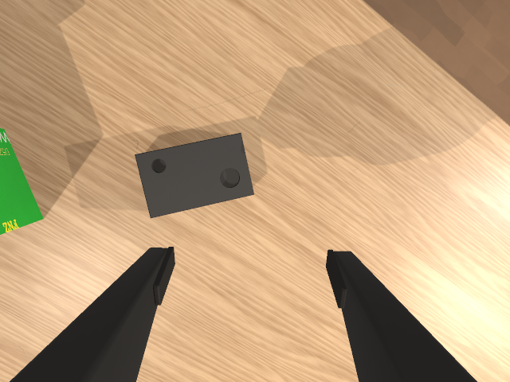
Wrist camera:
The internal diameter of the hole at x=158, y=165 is 0.9 centimeters.
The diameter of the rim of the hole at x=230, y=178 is 1.3 centimeters.
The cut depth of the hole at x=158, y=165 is 1.0 centimeters.
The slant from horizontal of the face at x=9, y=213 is 90 degrees.
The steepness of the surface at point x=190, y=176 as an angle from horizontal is 0 degrees.
